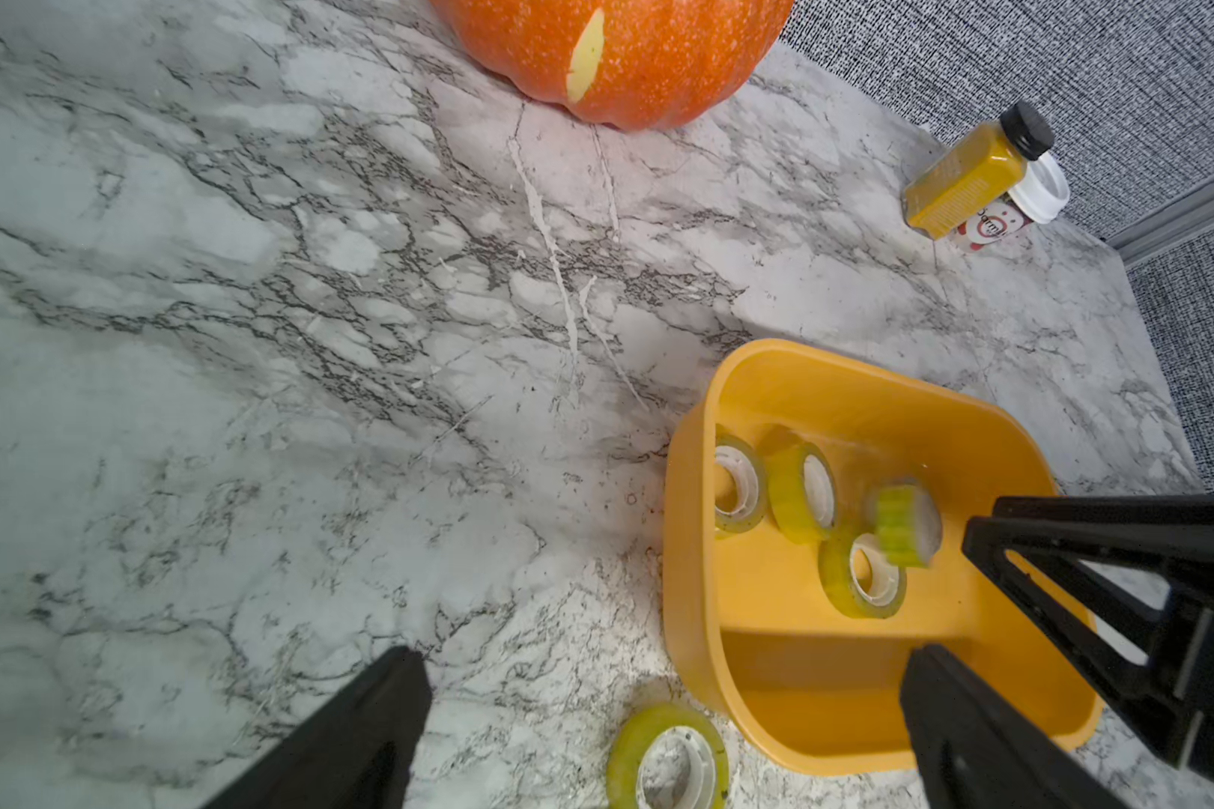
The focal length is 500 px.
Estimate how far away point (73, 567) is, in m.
0.155
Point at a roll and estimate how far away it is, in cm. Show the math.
Pixel: (667, 720)
Edges: (608, 764), (727, 764)
Apparent size = 727 − 608 = 119 px
Physical size ≈ 4.8 cm
Distance = focal length × physical size / apparent size = 500 × 4.8 / 119 = 20.2 cm
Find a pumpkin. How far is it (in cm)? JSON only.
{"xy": [627, 24], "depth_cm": 23.0}
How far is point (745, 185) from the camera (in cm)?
35.7
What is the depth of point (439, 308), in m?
0.232
